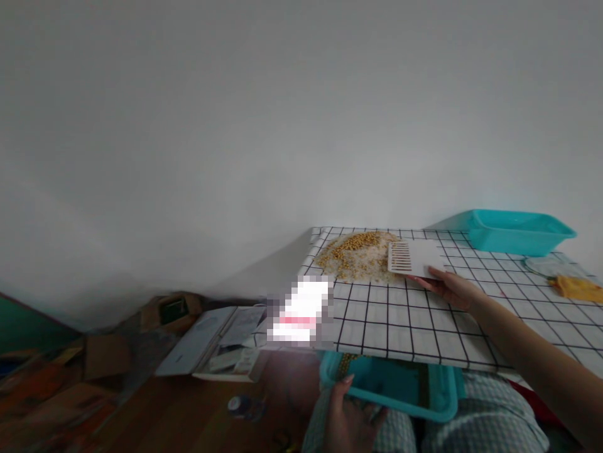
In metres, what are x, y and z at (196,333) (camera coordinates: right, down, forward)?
(-0.492, 0.696, 1.116)

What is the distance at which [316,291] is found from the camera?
405 mm

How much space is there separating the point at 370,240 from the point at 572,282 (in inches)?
17.08

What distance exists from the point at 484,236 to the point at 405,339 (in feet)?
1.242

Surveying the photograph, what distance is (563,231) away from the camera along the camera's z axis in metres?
0.337

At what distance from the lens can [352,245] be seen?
0.510m

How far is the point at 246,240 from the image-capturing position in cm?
88.3

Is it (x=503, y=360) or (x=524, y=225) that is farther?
(x=524, y=225)

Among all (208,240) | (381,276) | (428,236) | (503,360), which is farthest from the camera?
(208,240)

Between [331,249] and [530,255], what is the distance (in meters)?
0.512

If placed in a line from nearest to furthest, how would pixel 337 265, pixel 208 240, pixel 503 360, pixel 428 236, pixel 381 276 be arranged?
pixel 503 360
pixel 381 276
pixel 337 265
pixel 428 236
pixel 208 240

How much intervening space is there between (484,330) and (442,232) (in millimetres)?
377

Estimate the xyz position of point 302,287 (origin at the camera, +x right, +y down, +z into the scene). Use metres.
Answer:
(0.005, 0.161, 0.403)

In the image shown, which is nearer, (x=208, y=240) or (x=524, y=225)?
(x=524, y=225)

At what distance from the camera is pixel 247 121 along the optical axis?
0.706 metres

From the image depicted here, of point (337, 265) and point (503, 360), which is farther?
point (337, 265)

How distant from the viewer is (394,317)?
12.60 inches

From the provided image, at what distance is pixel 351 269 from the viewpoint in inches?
17.46

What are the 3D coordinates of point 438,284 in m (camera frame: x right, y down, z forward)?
(0.267, 0.154, 0.340)

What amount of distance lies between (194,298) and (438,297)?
4.392 feet

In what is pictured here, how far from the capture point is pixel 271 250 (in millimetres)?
857

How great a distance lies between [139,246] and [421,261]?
1.323 metres

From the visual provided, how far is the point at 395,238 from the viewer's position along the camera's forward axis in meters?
0.539
